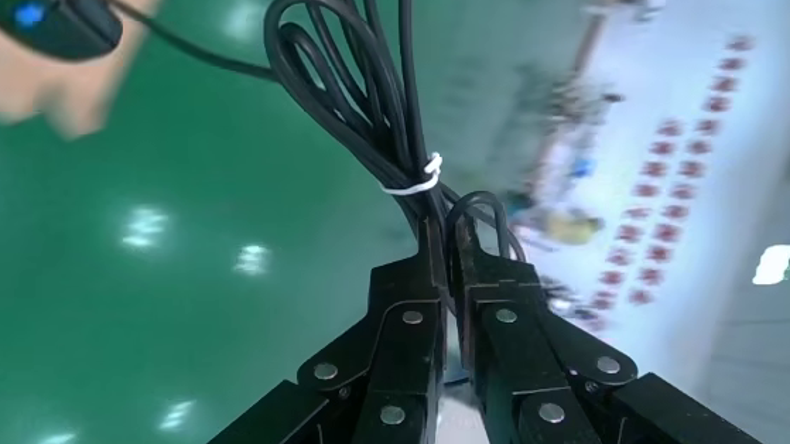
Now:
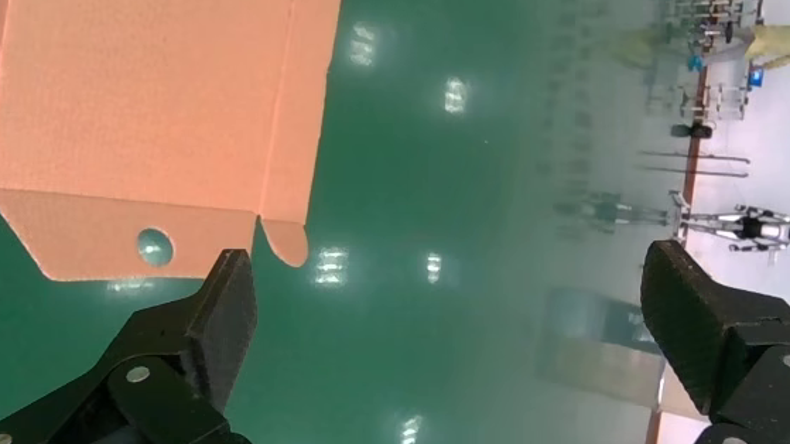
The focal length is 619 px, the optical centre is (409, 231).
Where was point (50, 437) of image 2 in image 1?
on the gripper
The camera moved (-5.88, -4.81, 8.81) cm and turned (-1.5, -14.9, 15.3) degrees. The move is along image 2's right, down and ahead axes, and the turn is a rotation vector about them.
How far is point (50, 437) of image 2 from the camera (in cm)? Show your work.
Same point in image 1: it moves with the camera, so can't triangulate
Depth by eye: about 8.8 cm
